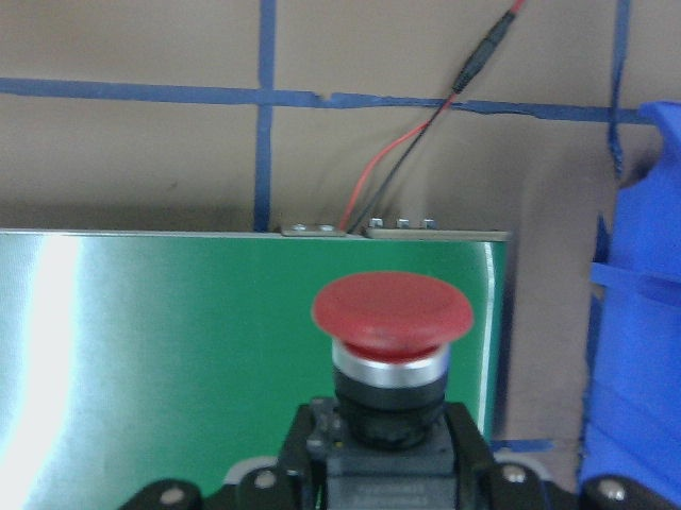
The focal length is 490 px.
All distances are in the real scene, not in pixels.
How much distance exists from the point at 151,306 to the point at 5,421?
0.315 ft

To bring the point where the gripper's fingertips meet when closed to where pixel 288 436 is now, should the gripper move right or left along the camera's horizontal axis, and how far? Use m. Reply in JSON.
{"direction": "left", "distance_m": 0.026}

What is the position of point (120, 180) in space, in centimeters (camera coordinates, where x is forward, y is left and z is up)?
(31.0, 13.9, 4.7)

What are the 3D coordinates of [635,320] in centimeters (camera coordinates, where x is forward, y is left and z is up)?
(31.1, -18.4, -4.1)

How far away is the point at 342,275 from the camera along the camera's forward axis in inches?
10.42

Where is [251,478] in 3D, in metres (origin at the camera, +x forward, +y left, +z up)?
(0.107, 0.020, -0.049)

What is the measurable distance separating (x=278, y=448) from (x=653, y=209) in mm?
265

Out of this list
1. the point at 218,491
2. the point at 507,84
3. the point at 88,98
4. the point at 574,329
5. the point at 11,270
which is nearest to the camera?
the point at 218,491

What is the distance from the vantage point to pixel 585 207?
34.6cm

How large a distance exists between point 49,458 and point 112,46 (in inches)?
9.38

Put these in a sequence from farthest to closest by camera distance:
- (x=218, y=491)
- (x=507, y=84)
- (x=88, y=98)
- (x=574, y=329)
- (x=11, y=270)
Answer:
(x=574, y=329) > (x=507, y=84) > (x=88, y=98) > (x=11, y=270) > (x=218, y=491)

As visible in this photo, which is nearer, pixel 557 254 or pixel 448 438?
pixel 448 438

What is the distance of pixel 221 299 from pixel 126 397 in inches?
2.85

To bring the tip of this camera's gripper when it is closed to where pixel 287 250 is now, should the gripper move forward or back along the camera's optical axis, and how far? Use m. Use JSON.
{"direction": "forward", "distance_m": 0.098}

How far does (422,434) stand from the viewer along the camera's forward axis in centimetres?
12.2

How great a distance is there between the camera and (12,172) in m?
0.303

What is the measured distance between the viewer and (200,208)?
31.8cm

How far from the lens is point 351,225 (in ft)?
1.084

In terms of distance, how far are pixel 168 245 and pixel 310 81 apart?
0.141 m

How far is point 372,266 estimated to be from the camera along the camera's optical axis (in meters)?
0.266

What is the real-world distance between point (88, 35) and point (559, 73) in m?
0.301

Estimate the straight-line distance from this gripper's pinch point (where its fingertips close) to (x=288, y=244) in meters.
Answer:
0.122

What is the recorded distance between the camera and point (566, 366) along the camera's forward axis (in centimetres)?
36.1

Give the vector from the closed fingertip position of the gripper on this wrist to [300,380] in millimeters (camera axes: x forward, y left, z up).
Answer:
(108, 35, -11)

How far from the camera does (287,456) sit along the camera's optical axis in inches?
4.69

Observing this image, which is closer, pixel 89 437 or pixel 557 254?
pixel 89 437
